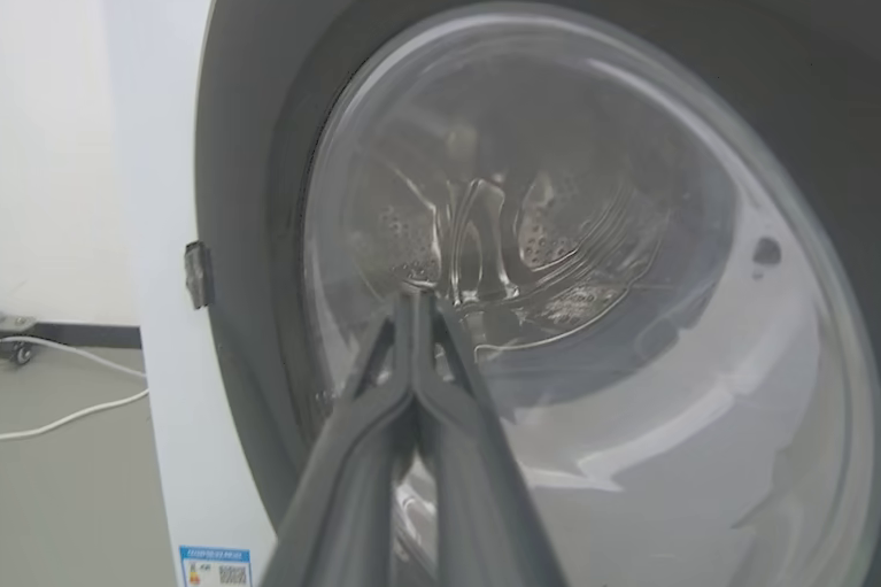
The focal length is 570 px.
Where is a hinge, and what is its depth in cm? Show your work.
Position in the image: (195, 254)
Endpoints: (195, 241), (199, 308)
Apparent span = √((199 - 195)² + (308 - 241)²) = 67 px
Real span ≈ 4.8 cm
Distance from the camera = focal length · real span / apparent span = 570 · 4.8 / 67 = 40.8 cm
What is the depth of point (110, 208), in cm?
99.8
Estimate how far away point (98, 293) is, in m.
1.075
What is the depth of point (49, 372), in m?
1.041
